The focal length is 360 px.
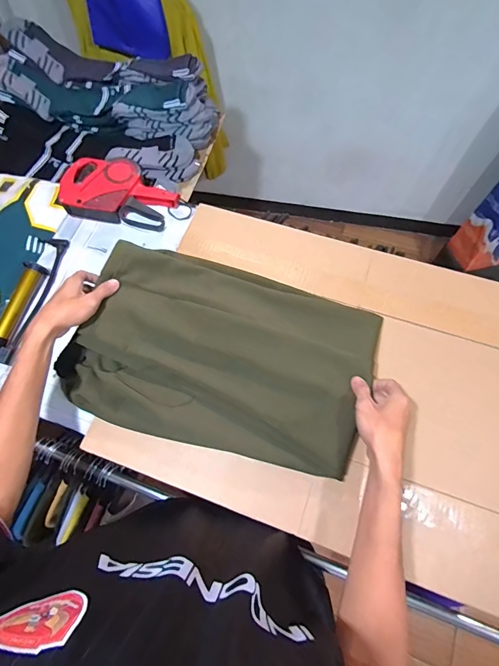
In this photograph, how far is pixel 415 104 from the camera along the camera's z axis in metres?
1.44

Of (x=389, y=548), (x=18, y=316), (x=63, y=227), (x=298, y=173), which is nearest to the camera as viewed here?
(x=389, y=548)

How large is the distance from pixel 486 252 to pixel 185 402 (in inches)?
56.82

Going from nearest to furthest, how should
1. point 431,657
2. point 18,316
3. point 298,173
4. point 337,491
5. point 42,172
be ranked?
point 337,491 → point 18,316 → point 42,172 → point 431,657 → point 298,173

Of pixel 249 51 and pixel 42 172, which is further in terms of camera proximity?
pixel 249 51

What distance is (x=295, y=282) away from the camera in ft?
2.23

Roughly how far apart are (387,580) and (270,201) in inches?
68.85

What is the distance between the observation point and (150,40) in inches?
45.16

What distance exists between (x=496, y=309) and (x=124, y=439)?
0.68 meters

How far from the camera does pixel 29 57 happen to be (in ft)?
3.05

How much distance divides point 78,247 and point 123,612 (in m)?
0.64

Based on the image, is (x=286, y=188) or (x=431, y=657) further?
(x=286, y=188)

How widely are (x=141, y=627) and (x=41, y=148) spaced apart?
42.53 inches

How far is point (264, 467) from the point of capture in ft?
1.87

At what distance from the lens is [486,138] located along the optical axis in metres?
1.42

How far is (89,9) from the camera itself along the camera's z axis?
1.11 m

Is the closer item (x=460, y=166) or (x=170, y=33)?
(x=170, y=33)

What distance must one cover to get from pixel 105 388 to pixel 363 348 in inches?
16.60

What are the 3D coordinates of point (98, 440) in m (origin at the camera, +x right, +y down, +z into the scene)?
(-0.245, 0.174, 0.589)

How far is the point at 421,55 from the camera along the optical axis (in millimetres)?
1322

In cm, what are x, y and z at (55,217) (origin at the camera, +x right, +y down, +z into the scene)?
(-43.6, -25.9, 81.7)

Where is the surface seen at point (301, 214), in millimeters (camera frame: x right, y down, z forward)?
(272, -619, 1897)

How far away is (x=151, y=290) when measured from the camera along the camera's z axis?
600 mm
